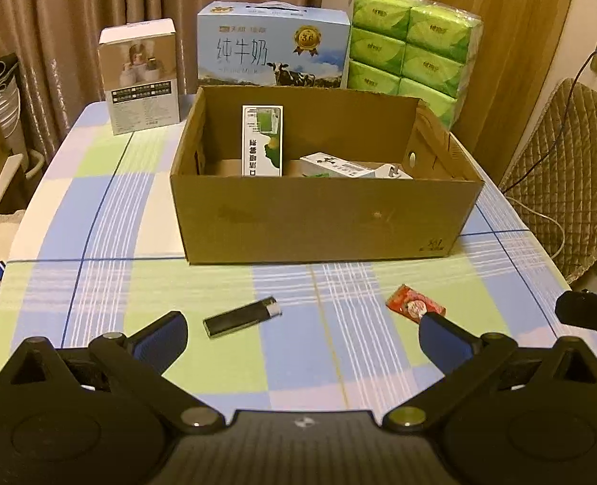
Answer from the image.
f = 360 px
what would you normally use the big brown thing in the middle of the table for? it's a cardboard box, normally used for storing or shipping things.
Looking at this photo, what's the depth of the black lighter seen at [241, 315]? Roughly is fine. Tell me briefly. Somewhere near 0.35 m.
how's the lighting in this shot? bright enough, indoor lighting
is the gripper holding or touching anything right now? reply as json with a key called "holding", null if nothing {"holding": null}
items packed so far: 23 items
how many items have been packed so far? 23 items
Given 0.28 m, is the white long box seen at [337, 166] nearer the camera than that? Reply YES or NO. NO
